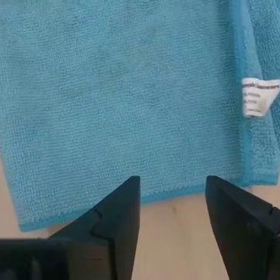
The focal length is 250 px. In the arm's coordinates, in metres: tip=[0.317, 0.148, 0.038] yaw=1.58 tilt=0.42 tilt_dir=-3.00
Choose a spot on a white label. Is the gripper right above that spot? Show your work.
White label: pixel (261, 97)
Where the gripper would land: (170, 174)
Gap right in the image ≈ 0.054 m
Gap up in the image ≈ 0.048 m
Image right, in the arm's axes = (cos(yaw), sin(yaw)) = (cos(1.58), sin(1.58)) = (-0.009, 1.000)
Image up, in the arm's axes = (-sin(yaw), cos(yaw)) = (-1.000, -0.009)
Move = gap right · image right + gap up · image up = 0.054 · (-0.009, 1.000) + 0.048 · (-1.000, -0.009) = (-0.048, 0.054) m
Target = tip + move = (0.317, 0.148) + (-0.048, 0.054) = (0.269, 0.202) m
Length of the move = √((-0.048)² + 0.054²) = 0.072 m
Lined up (within 0.02 m)? 0.072 ≥ 0.02, so no
